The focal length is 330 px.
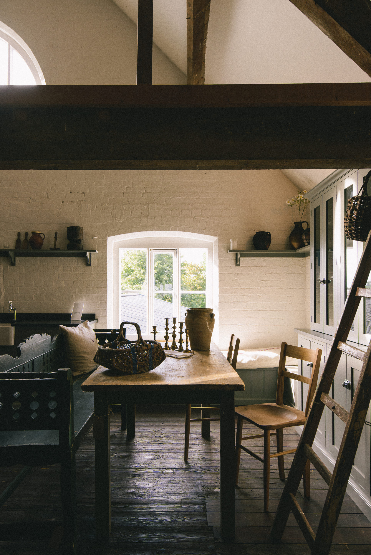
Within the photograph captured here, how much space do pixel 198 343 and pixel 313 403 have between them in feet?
3.45

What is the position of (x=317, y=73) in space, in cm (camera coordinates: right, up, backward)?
(104, 160, -261)

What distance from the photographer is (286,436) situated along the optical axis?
3.13 meters

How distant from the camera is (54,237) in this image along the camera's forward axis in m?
4.38

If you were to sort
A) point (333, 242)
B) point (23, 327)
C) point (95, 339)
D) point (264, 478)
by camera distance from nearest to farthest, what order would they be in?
point (264, 478) → point (333, 242) → point (95, 339) → point (23, 327)

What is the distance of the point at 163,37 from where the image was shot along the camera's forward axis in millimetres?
4074

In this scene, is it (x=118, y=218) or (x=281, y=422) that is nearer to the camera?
(x=281, y=422)

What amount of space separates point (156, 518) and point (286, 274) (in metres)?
3.23

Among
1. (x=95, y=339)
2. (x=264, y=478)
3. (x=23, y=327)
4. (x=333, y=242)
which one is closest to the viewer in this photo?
(x=264, y=478)

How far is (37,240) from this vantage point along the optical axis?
4.23 metres

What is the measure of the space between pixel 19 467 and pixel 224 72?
4197 mm

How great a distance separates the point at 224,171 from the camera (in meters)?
4.34

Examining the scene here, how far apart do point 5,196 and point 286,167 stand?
13.0ft

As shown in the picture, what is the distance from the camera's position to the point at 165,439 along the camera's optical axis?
2.98 metres

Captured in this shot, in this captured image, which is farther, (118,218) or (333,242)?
(118,218)

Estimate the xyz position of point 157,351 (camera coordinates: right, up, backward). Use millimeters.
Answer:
(-174, -460, -2068)

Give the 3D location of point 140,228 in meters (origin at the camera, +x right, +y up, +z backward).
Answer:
(-0.60, 0.65, -4.41)

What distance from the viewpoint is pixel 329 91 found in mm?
1520

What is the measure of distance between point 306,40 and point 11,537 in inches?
137

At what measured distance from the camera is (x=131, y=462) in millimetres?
2600

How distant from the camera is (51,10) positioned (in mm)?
4312

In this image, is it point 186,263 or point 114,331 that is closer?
point 114,331

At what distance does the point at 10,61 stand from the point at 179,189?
9.13 feet
